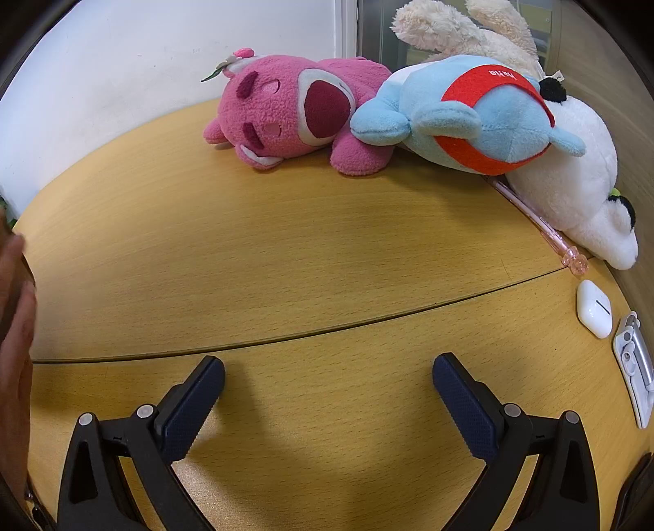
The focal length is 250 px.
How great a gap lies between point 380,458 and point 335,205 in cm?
16.0

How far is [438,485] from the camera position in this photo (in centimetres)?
7.3

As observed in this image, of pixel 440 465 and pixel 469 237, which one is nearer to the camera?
pixel 440 465

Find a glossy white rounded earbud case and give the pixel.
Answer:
(594, 308)

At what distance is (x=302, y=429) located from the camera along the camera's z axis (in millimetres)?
93

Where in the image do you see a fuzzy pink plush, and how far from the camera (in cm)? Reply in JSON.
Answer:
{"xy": [294, 113], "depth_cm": 16.8}

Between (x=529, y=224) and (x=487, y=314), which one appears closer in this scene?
(x=487, y=314)

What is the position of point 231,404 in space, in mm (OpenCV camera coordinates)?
(-44, 55, 98)

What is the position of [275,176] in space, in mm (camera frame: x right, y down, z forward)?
(-47, -94, 205)

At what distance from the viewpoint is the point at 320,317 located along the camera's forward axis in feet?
0.408

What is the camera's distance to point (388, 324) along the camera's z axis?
12.2cm

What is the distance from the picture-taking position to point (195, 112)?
43.7 centimetres

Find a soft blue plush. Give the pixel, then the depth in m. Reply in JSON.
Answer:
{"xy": [471, 119], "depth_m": 0.107}

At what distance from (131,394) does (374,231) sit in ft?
0.585

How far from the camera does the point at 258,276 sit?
0.140 meters

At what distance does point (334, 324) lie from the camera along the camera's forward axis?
0.400ft

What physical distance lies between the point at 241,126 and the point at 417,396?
0.230m

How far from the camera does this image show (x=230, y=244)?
0.509 ft

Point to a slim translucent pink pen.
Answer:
(543, 225)

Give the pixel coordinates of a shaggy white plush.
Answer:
(571,179)

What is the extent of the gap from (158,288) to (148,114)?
0.810 metres

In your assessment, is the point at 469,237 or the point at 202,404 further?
the point at 469,237
